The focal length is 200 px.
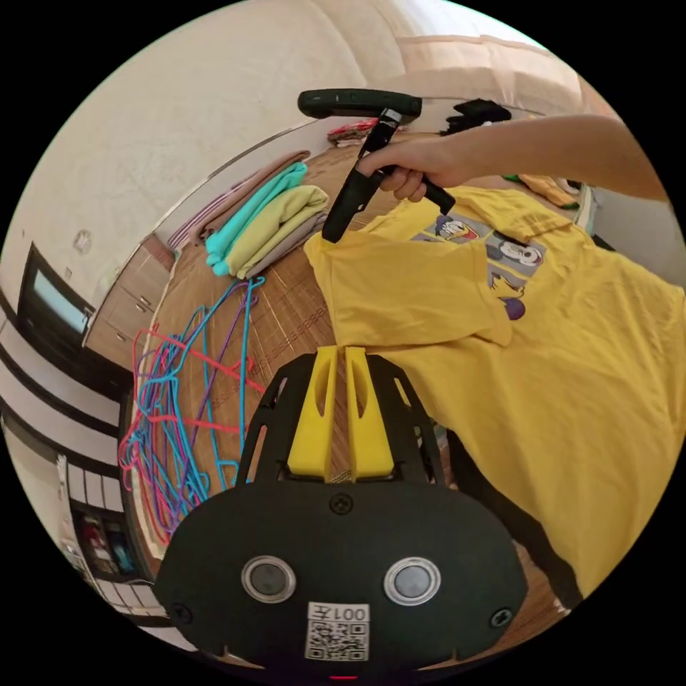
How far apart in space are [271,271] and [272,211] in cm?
11.7

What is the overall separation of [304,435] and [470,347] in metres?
0.145

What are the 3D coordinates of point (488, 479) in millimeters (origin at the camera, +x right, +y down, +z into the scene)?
(100, 93, 102)

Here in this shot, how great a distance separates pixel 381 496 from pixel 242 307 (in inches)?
14.01

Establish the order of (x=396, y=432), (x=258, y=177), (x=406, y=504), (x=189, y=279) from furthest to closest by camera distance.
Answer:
(x=189, y=279) → (x=258, y=177) → (x=396, y=432) → (x=406, y=504)

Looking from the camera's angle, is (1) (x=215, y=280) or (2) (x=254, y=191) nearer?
(2) (x=254, y=191)

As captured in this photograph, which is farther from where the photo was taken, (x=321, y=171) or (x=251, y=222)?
(x=321, y=171)

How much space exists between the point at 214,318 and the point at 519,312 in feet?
1.615

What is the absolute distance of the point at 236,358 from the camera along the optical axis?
0.904 ft

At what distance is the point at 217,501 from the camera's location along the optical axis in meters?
0.042

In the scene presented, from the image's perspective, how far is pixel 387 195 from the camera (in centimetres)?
38.1

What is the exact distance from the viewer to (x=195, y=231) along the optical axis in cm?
25.9

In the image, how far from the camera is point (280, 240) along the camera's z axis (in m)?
0.344

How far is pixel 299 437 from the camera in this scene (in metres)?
0.070

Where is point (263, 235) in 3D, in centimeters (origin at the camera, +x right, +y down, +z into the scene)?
(-15.2, -20.7, 32.0)

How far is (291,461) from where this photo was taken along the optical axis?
6.2cm

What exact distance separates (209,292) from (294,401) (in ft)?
1.722

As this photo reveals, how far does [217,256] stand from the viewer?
12.32 inches

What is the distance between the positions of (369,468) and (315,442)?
0.070ft

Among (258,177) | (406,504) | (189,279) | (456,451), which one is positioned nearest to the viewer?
(406,504)

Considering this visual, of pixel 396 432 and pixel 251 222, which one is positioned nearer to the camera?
pixel 396 432

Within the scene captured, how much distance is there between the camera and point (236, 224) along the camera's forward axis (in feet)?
0.965

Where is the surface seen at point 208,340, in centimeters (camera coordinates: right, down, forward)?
(-26.3, -1.4, 33.3)
